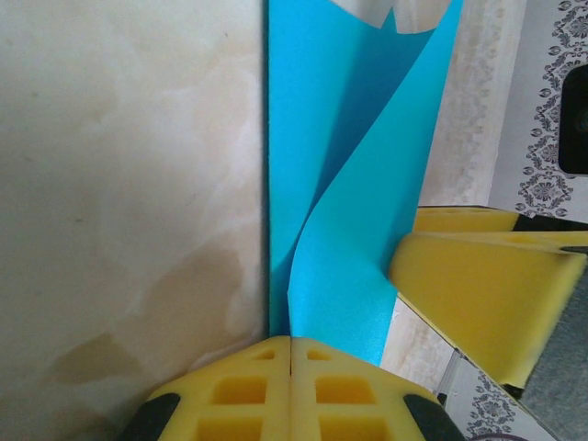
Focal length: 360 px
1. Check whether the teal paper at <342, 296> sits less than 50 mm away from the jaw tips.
yes
